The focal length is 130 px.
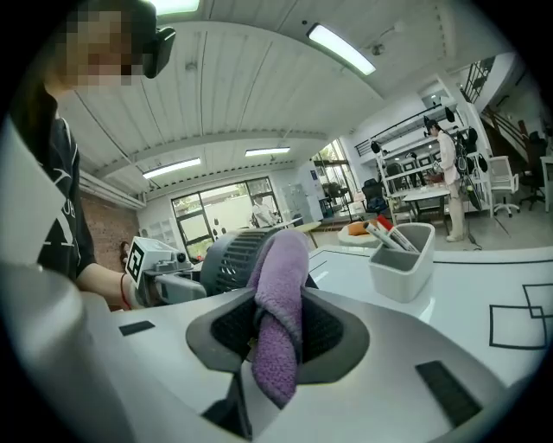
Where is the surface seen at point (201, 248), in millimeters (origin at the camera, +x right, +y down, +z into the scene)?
(-2535, 870, 3843)

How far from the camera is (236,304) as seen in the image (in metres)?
0.079

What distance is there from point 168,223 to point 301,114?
4.361 meters

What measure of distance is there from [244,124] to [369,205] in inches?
130.04

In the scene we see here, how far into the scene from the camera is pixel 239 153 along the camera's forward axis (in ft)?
10.606

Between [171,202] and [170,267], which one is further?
[171,202]

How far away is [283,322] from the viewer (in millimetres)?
76

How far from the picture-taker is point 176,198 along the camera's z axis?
3590 mm

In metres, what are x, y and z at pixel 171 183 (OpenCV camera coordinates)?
(-3.302, -1.171, 3.232)

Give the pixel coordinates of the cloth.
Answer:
(279, 320)

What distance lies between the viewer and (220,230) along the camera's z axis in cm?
417.0

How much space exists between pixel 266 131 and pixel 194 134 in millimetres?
1540

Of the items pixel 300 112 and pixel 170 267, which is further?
pixel 300 112

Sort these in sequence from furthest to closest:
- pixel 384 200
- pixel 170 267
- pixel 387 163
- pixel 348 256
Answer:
pixel 384 200
pixel 387 163
pixel 348 256
pixel 170 267

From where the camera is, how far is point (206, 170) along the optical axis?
3.401 m

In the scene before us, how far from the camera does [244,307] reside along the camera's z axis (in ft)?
0.274

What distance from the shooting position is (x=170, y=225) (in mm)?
3013

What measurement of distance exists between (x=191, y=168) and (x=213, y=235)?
86.63 inches
